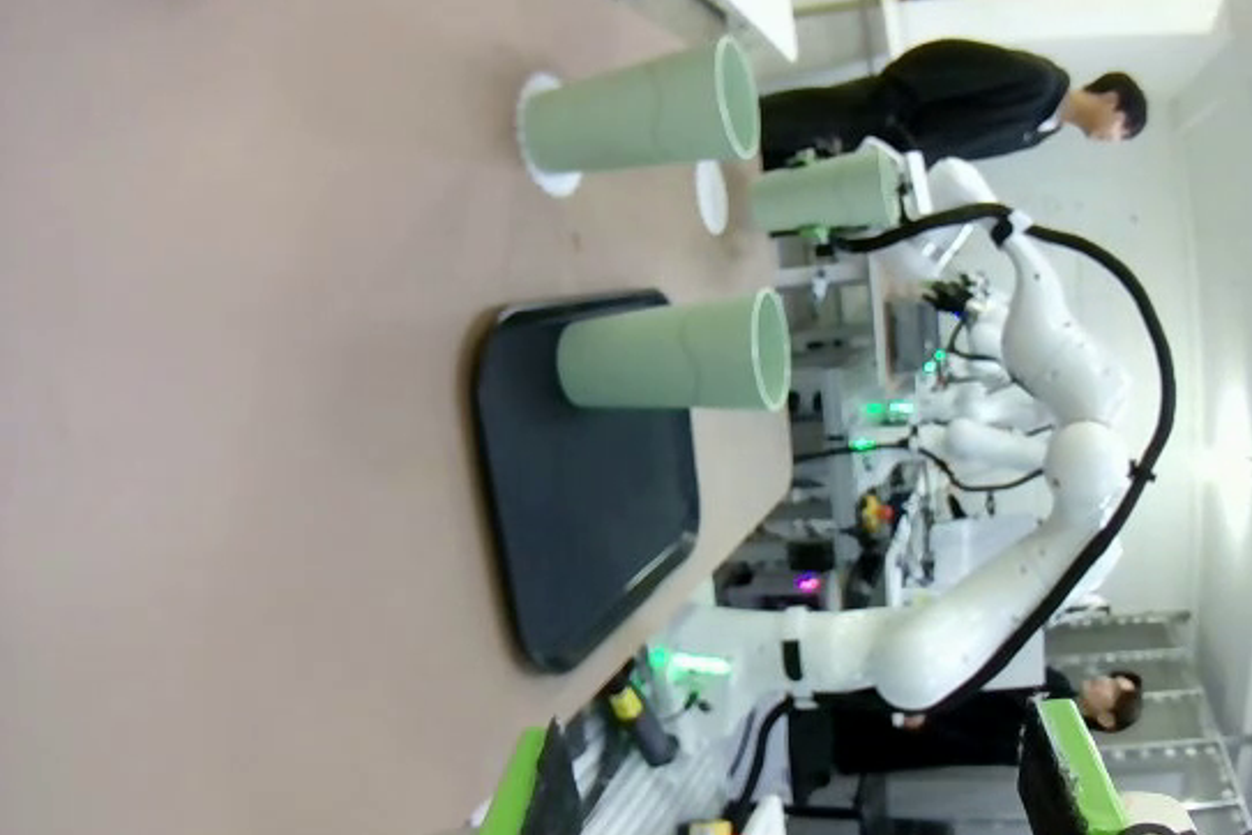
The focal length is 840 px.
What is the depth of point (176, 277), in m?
0.308
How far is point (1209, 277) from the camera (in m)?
4.621
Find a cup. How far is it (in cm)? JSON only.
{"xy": [699, 354], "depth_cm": 57.4}
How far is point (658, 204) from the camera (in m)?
0.820
